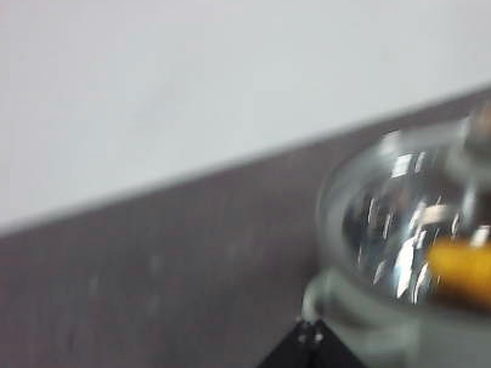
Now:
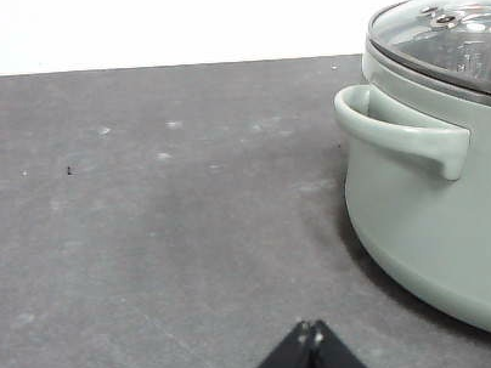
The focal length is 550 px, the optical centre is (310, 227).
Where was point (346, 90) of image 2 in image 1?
[311, 292]
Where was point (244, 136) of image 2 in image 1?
[224, 263]
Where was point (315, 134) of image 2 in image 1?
[288, 247]
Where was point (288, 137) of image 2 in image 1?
[264, 257]
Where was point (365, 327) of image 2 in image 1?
out of view
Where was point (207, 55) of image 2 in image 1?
[172, 167]
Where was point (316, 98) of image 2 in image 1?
[282, 202]
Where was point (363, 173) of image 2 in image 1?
hidden
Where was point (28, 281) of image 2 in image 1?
out of view
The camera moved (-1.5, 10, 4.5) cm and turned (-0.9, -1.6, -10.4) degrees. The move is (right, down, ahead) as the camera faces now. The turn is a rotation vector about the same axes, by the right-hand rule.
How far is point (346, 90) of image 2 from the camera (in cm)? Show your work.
Match in image 1: (311, 292)
Lens distortion: small
Corrected for the turn = (311, 292) rotated by (0.9, 1.6, 10.4) degrees = (315, 284)
Shift in y = 284 - 90 = 194 px
Pixels from centre = 284 - 227 = 57 px
Depth = (focal length · move down - pixels from centre · move ahead) / shift = (550 · 10 - 57 · 4.5) / 194 = (5500 - 256.5) / 194 = 5243.5 / 194 = 27.0 cm
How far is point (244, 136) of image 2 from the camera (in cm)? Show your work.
Match in image 1: (224, 263)
Lens distortion: small
Corrected for the turn = (224, 263) rotated by (0.9, 1.6, 10.4) degrees = (235, 240)
Shift in y = 240 - 136 = 104 px
Pixels from centre = 240 - 227 = 13 px
Depth = (focal length · move down - pixels from centre · move ahead) / shift = (550 · 10 - 13 · 4.5) / 104 = (5500 - 58.5) / 104 = 5441.5 / 104 = 52.3 cm
